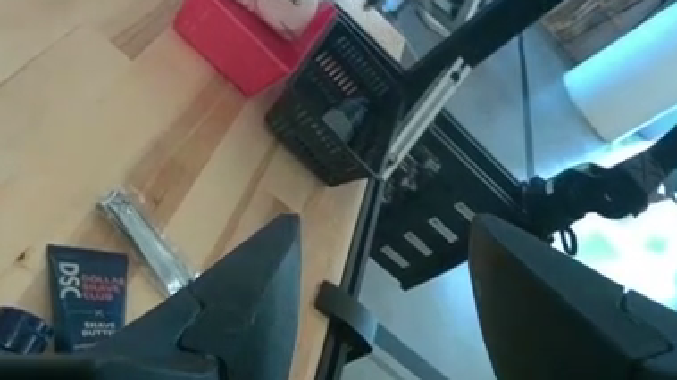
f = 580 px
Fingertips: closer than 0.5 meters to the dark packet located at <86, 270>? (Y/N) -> Y
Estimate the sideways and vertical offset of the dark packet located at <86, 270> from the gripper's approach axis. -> left by 0.153 meters, down by 0.121 meters
